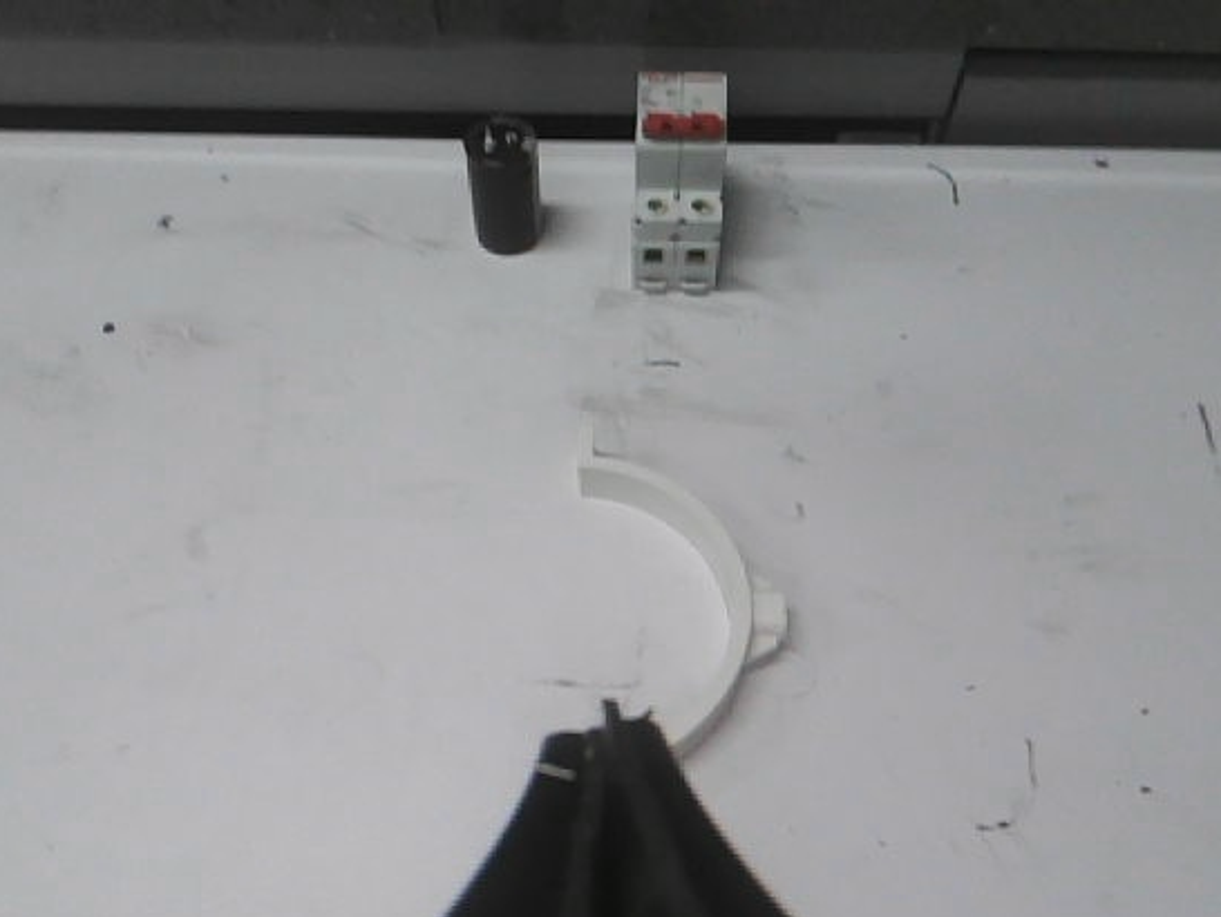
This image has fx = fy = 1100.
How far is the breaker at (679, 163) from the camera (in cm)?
43.1
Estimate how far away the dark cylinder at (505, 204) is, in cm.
45.1
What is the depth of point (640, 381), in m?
0.447
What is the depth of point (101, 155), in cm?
52.5
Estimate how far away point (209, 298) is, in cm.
47.5
